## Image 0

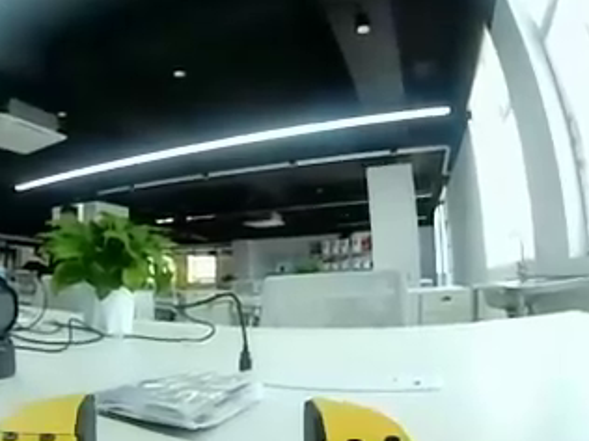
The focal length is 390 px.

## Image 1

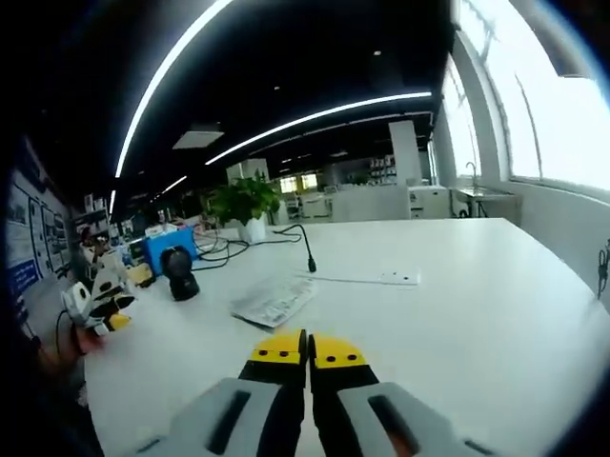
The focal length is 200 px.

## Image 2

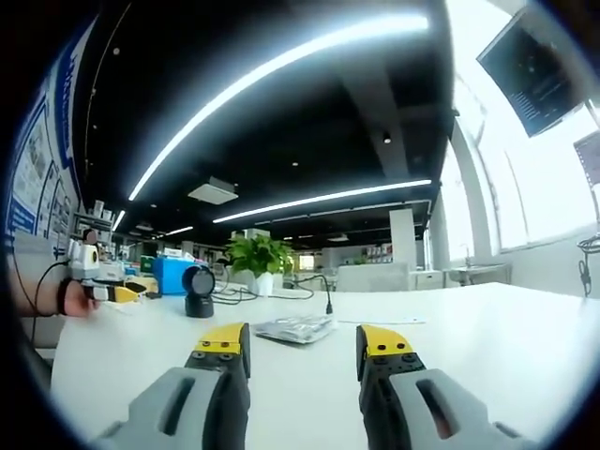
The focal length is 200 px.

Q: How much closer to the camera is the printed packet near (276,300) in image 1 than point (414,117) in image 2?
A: 1.77 m
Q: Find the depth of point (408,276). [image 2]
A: 1.00 m
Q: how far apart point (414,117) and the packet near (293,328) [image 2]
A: 2.89 m
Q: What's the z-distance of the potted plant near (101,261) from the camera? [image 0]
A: 0.85 m
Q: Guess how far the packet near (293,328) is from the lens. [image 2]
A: 0.36 m
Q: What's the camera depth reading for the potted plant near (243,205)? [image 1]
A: 0.85 m
